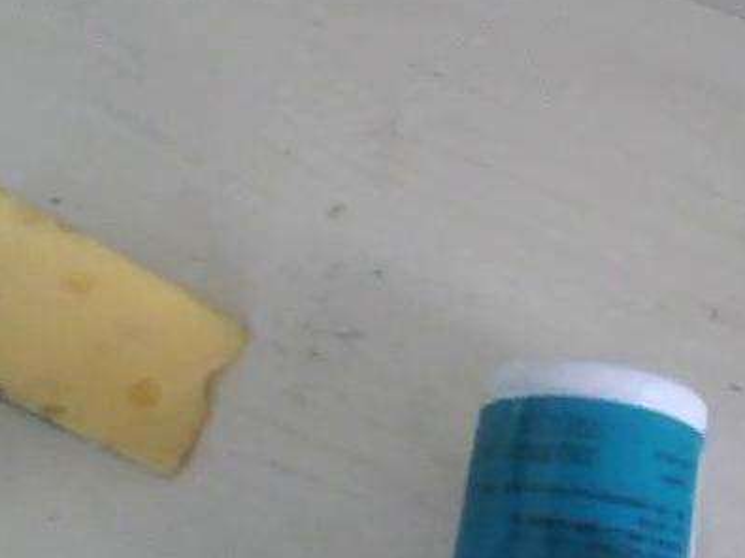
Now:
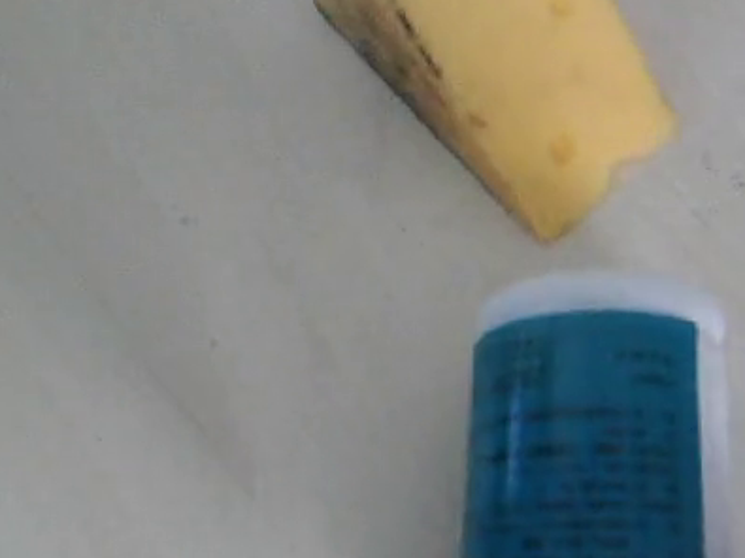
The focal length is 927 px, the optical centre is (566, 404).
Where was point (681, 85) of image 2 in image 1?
[238, 291]
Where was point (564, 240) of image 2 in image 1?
[188, 464]
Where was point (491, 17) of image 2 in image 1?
[20, 325]
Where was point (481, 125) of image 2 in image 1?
[58, 410]
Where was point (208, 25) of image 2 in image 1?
out of view
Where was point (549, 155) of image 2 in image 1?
[136, 405]
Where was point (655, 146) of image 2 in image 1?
[234, 351]
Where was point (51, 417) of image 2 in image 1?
out of view
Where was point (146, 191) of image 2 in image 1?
out of view
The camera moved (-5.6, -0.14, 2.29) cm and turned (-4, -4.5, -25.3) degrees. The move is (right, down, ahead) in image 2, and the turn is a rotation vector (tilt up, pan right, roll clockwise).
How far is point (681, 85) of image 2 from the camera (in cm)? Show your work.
In image 1: (238, 291)
Lens distortion: small
Corrected for the turn = (238, 291) rotated by (4, 4.5, 25.3) degrees = (404, 116)
Parallax in x = 404 − 681 = -277 px
Pixels from centre = 404 − 566 = -162 px
Depth = (focal length × move right − pixels from centre × move ahead) / parallax = (927 × (-5.6) − (-162) × 2.29) / (-277) = (-5191.2 − (-370.98)) / (-277) = -4820.22 / (-277) = 17.4 cm
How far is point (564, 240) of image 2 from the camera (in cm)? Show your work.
In image 1: (188, 464)
Lens distortion: small
Corrected for the turn = (188, 464) rotated by (4, 4.5, 25.3) degrees = (291, 253)
Parallax in x = 291 − 564 = -273 px
Pixels from centre = 291 − 566 = -275 px
Depth = (focal length × move right − pixels from centre × move ahead) / parallax = (927 × (-5.6) − (-275) × 2.29) / (-273) = (-5191.2 − (-629.75)) / (-273) = -4561.45 / (-273) = 16.7 cm
